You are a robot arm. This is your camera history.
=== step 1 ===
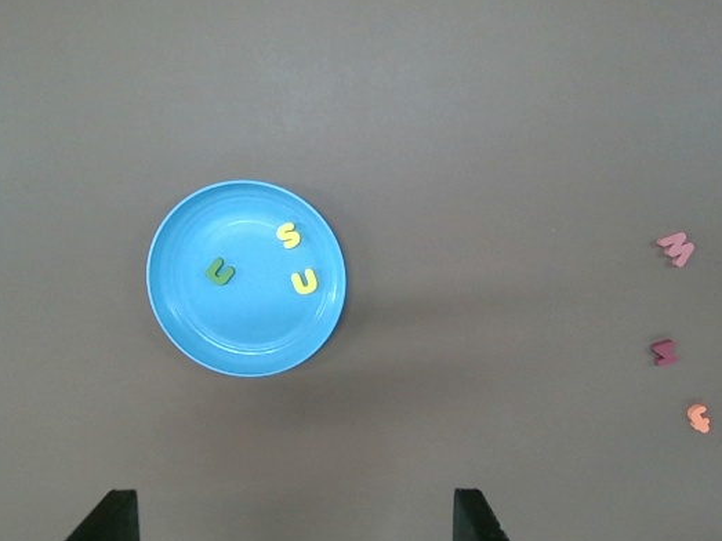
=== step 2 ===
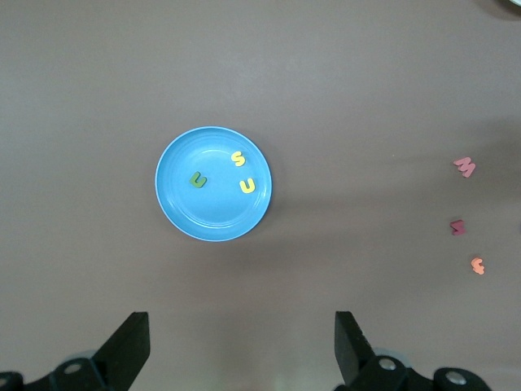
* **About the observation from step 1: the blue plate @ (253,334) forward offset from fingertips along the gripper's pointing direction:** 39.3 centimetres
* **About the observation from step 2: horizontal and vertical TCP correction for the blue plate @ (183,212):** 13.1 centimetres left; 0.4 centimetres up
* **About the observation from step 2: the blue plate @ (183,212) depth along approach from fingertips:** 39.6 centimetres
